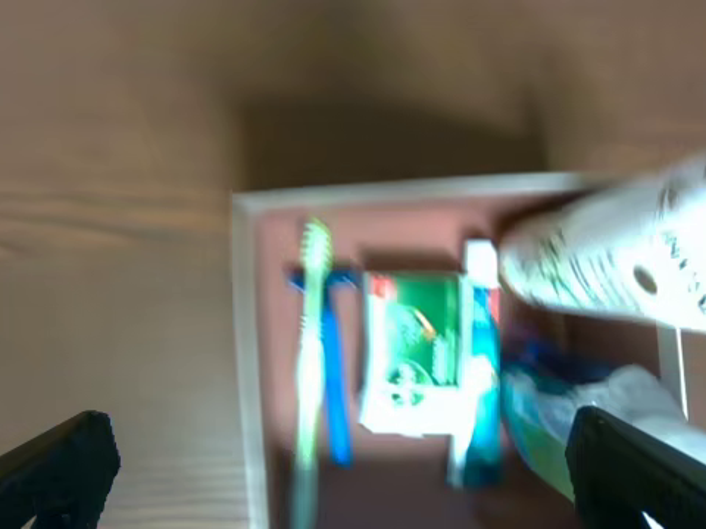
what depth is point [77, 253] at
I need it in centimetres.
27.9

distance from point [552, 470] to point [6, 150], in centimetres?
36.3

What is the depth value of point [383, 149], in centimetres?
30.5

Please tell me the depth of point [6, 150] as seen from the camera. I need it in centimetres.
27.7

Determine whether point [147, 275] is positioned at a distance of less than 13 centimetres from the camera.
no

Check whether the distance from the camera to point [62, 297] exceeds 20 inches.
no

